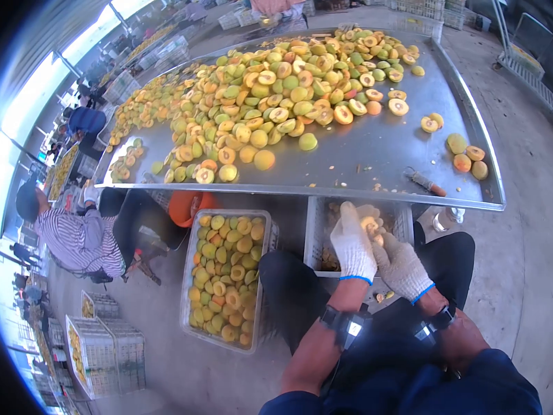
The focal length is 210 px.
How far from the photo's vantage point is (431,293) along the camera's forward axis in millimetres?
272

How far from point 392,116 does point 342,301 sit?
2.076 feet

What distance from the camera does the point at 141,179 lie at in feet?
3.079

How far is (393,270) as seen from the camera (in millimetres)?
312

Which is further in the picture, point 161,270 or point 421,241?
point 161,270

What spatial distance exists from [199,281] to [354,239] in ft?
2.241

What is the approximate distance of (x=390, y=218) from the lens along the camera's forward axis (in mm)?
873

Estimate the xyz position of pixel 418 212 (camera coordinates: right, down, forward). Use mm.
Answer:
(480, 13, 608)

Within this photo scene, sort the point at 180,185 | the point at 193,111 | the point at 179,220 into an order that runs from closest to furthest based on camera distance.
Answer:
1. the point at 180,185
2. the point at 193,111
3. the point at 179,220

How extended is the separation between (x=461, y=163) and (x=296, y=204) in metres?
0.753

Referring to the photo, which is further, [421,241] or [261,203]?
[261,203]

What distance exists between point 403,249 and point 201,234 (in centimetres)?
79.2

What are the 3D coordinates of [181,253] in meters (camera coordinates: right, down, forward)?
(-0.578, 0.265, 1.165)

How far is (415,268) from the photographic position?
0.297 m

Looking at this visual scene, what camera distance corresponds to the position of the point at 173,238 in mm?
1176

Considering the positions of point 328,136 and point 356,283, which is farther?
point 328,136

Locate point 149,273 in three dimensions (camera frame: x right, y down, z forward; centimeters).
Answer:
(-83.3, 40.8, 114.9)

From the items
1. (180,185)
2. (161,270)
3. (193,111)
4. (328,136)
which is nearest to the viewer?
(328,136)

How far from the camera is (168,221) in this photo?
1175mm

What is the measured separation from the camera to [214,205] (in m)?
0.999

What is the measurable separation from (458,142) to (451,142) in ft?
0.083

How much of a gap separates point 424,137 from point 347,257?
53.3 centimetres

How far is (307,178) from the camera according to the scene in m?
0.629
